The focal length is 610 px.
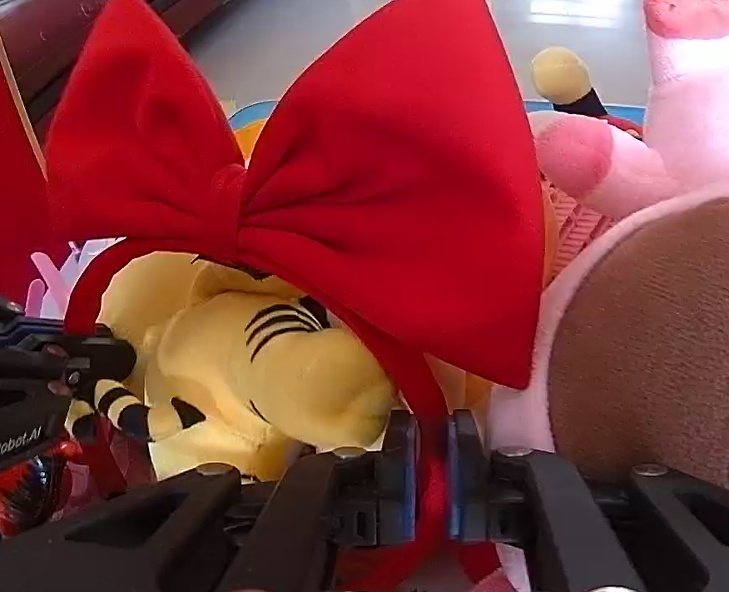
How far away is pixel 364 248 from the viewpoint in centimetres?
13.8

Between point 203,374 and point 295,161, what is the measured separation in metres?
0.089

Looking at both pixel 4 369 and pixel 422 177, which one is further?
pixel 4 369

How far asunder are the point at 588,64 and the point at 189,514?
1.681 meters

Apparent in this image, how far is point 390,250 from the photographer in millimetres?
135

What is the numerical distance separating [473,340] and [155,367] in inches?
5.03

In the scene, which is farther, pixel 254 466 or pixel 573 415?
pixel 254 466

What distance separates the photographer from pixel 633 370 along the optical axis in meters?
0.125

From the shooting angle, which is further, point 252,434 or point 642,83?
point 642,83

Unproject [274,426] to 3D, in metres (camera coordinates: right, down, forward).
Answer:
(-0.029, 0.041, 0.192)

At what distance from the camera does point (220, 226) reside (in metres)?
0.153

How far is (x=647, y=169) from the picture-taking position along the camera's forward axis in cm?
17.3

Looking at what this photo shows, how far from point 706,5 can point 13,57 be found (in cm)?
138.2

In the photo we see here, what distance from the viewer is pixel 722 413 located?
0.108 metres

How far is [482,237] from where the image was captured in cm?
12.6

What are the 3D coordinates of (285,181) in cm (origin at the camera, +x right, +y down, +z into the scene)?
(-1.8, -2.6, 14.0)

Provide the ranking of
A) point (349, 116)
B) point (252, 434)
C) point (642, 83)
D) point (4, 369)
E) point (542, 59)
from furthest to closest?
point (642, 83), point (542, 59), point (252, 434), point (4, 369), point (349, 116)

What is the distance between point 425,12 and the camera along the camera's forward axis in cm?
11.5

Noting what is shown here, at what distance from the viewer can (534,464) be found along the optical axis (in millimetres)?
91

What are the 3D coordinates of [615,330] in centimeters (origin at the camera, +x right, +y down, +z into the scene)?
(5.6, 0.8, 13.2)

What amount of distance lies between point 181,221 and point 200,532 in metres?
0.105

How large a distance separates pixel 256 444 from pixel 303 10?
2.026 m

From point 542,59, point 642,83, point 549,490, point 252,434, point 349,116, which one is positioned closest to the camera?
point 549,490
